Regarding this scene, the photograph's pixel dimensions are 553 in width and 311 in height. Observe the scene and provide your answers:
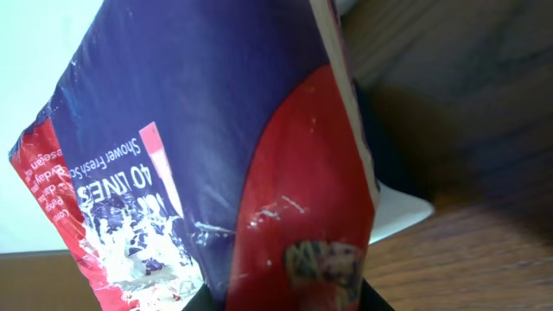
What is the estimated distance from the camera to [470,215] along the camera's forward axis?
0.424 feet

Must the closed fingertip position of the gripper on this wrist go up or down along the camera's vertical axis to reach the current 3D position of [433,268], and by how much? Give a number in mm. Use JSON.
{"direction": "down", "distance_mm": 22}

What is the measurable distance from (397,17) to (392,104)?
55mm

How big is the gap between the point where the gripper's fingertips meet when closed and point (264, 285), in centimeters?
3.8

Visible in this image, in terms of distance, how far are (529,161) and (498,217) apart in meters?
0.026

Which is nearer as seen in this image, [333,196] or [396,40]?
[333,196]

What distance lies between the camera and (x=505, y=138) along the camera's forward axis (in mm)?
121

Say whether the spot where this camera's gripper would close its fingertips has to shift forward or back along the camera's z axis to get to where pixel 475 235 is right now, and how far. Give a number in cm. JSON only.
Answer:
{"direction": "forward", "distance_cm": 3.1}

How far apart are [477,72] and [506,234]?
0.075 meters

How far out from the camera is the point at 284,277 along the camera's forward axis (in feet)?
0.188

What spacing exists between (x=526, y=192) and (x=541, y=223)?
12 mm

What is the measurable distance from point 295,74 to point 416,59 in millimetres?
131

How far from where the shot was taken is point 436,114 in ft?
0.483

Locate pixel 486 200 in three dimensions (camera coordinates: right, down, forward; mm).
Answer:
(95, 21, 125)

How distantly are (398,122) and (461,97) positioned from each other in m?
0.035

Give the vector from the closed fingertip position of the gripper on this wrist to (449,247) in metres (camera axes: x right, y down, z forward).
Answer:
(0.085, 0.010, 0.040)

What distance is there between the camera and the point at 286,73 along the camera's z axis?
0.204 ft

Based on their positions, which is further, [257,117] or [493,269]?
[493,269]

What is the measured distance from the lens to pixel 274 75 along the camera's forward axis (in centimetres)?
6.2

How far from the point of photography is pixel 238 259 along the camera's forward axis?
6.0cm

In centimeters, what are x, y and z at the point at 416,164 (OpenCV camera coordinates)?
(7.8, 0.6, 15.4)

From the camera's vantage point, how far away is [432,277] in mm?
140

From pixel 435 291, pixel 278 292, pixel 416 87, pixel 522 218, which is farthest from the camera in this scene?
pixel 416 87

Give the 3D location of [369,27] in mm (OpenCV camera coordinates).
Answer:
(66, -88, 193)

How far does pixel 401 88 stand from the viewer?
16.7 cm

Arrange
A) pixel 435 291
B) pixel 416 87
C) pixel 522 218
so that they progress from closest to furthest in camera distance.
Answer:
pixel 522 218
pixel 435 291
pixel 416 87

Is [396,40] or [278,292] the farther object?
[396,40]
